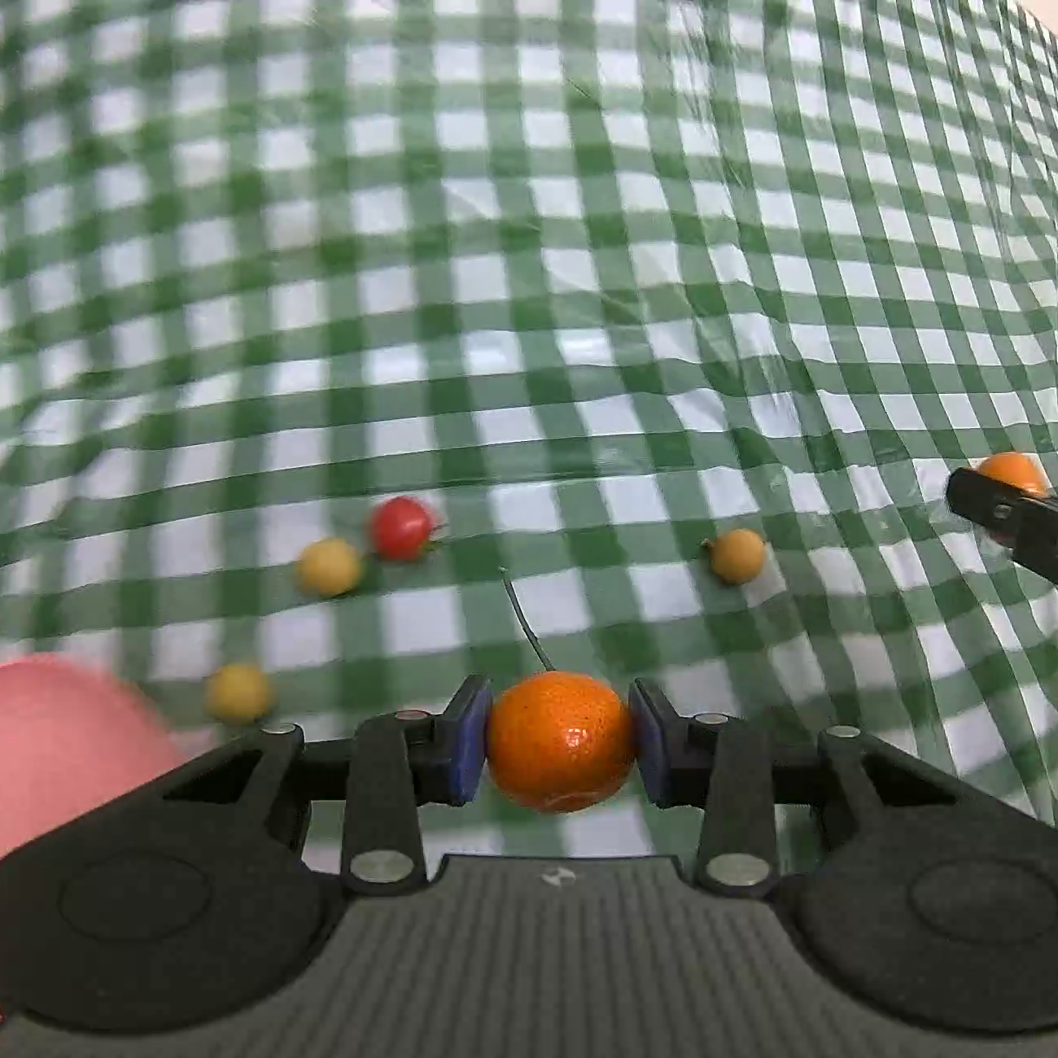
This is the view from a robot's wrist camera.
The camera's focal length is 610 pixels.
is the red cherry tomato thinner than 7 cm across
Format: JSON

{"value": true}

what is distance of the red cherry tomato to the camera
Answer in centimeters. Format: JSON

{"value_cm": 27.9}

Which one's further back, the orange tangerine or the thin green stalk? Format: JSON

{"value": "thin green stalk"}

